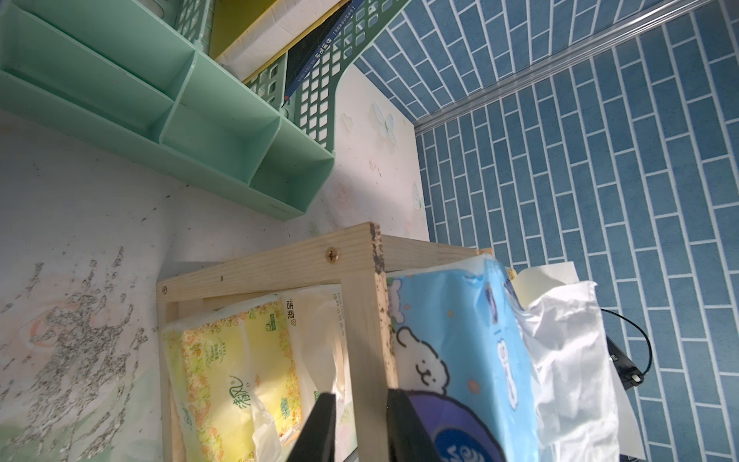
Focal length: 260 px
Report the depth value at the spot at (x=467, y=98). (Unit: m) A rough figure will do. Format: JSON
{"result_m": 0.80}

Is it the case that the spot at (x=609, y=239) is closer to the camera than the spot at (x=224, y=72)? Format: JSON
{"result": false}

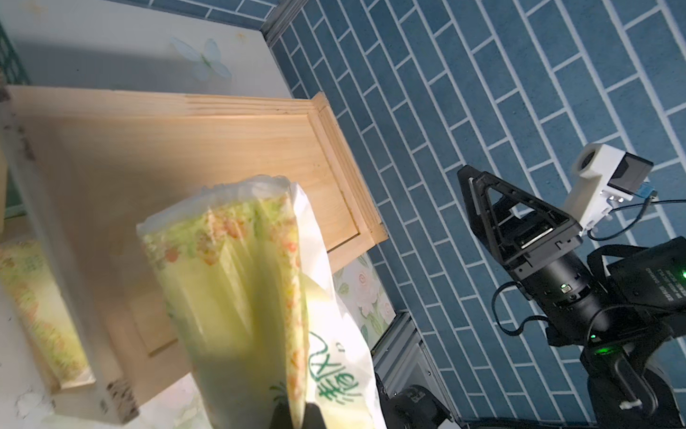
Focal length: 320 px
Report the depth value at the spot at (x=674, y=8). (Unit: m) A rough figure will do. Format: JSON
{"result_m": 0.51}

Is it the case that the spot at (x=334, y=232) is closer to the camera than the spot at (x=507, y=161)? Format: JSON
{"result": true}

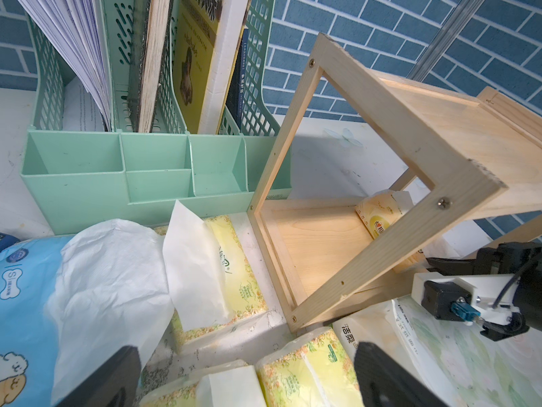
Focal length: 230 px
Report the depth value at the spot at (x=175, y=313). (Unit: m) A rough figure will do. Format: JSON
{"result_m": 0.19}

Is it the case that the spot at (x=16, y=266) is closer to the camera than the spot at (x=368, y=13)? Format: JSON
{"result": true}

